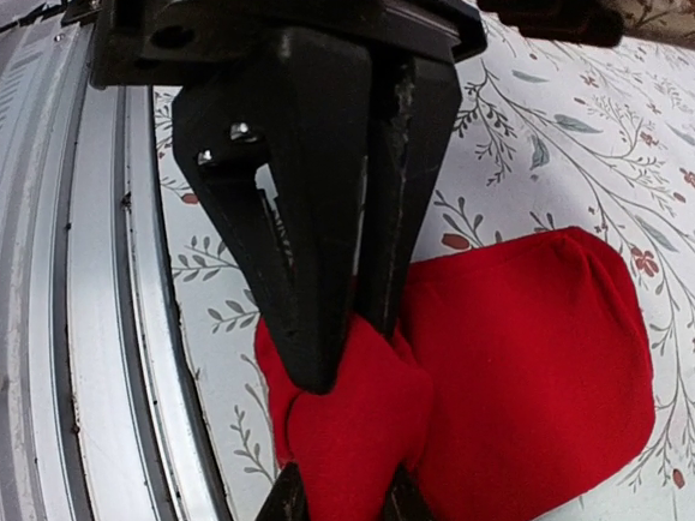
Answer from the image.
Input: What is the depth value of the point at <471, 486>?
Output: 9.9 centimeters.
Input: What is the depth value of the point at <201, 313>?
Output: 12.8 centimeters.
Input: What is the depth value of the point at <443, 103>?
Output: 8.9 centimeters.
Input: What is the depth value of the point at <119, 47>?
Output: 6.5 centimeters.
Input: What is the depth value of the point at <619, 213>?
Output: 16.1 centimeters.
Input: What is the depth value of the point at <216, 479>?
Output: 10.2 centimeters.
